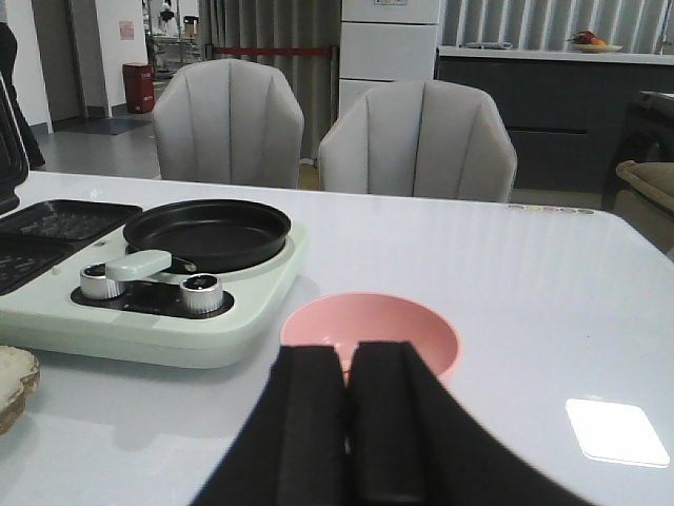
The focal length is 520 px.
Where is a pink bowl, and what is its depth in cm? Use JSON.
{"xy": [340, 320], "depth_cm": 42.9}
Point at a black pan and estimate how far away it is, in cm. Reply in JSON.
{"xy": [212, 236], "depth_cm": 55.8}
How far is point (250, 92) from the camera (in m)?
1.76
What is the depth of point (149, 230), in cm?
54.6
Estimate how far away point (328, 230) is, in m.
0.75
